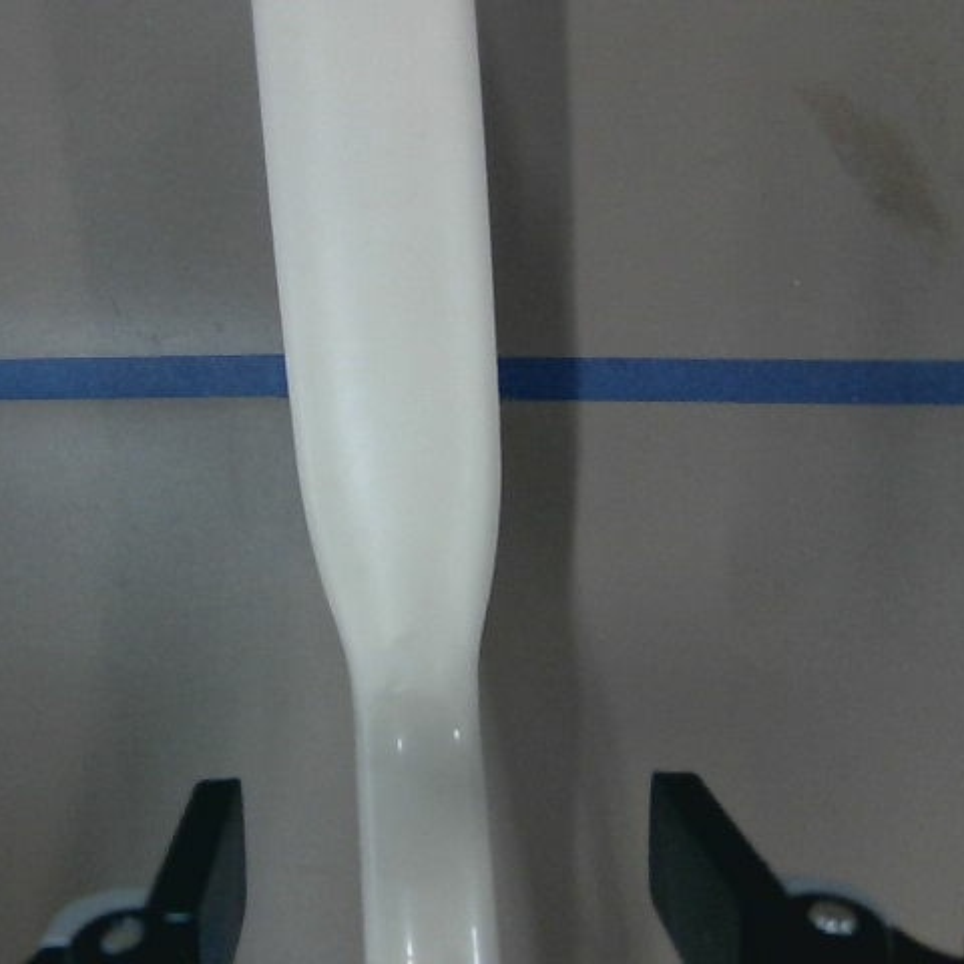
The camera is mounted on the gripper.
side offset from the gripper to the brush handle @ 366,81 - Left: 1.3 centimeters.
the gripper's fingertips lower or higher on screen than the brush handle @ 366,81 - Lower.
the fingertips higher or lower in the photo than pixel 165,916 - Higher.
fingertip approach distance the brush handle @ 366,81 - 1.6 centimeters.
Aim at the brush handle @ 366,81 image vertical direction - Up.
